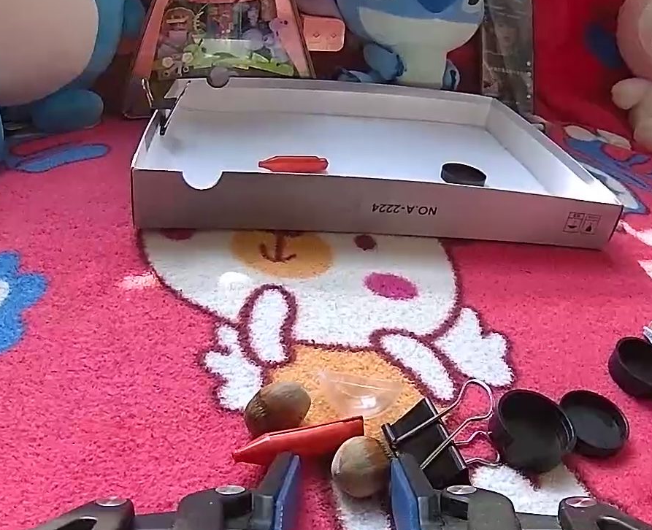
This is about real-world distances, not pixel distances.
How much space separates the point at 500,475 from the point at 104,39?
438 mm

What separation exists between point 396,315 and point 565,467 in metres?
0.103

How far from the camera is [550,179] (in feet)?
1.323

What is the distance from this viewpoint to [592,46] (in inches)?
24.51

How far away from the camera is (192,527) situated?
83 mm

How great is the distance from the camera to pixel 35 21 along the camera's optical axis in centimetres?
35.8

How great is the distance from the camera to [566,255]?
32.4 centimetres

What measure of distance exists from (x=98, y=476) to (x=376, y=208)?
19.9 cm

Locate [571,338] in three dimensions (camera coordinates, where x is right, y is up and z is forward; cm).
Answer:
(12.3, -3.5, 25.3)

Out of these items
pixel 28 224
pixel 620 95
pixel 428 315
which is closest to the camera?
pixel 428 315

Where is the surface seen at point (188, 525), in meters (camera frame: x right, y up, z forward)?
(-0.024, -0.044, 0.084)

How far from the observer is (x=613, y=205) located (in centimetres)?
31.9

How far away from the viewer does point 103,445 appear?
0.556ft

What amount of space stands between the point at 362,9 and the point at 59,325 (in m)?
0.394

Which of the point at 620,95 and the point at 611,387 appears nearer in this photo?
the point at 611,387

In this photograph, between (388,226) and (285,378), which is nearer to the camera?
(285,378)

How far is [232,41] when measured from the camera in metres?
0.463
